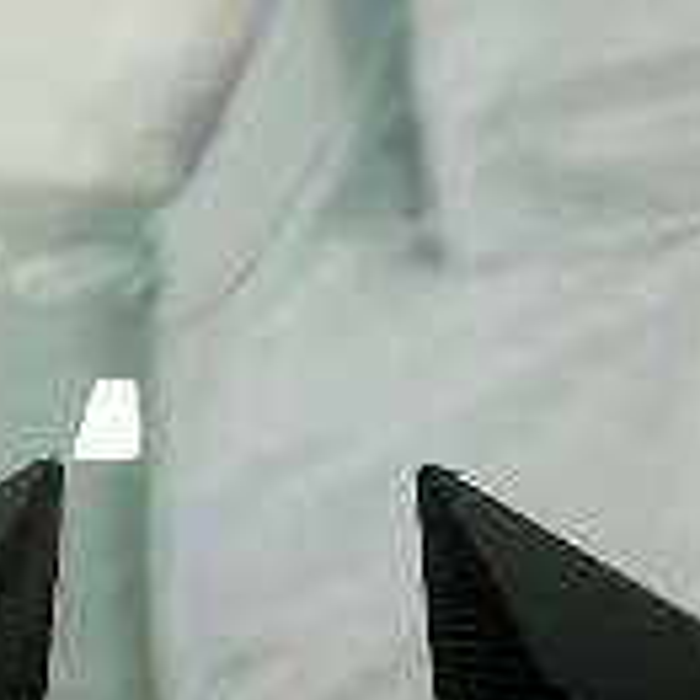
Who is nearer to the camera, the surface at (x=665, y=24) or the surface at (x=547, y=462)? Use a full sentence. Answer: For the surface at (x=665, y=24) versus the surface at (x=547, y=462), closer to the camera is the surface at (x=665, y=24).
I'd like the distance from the camera to the surface at (x=654, y=574). Roughly is fine. Use a full sentence. Answer: The range from the camera to the surface at (x=654, y=574) is 407 mm.
How far is the surface at (x=168, y=617) from where the picture was taken? Roughly is fine. Tell me briefly. Answer: The surface at (x=168, y=617) is at a depth of 312 mm.
The surface at (x=601, y=280): less than 600 mm from camera? Answer: Yes
Estimate, in the real 3D scene, the distance from the surface at (x=24, y=88) to the surface at (x=654, y=574). Roughly is fine. Use a full sentence. Answer: A string stretched from the surface at (x=24, y=88) to the surface at (x=654, y=574) would measure 266 mm.
Determine whether the surface at (x=24, y=88) is positioned at a distance of less than 100 mm from the camera. Answer: No
Estimate the distance between the camera and the surface at (x=61, y=13). Roughly is fine. Use a full sentence. Answer: In this image, the depth of the surface at (x=61, y=13) is roughly 216 mm.
How far do you reckon the surface at (x=665, y=24) is from the surface at (x=601, y=280)? Roughly is fine. Use a full sentence. Answer: The distance separating the surface at (x=665, y=24) and the surface at (x=601, y=280) is roughly 66 mm.
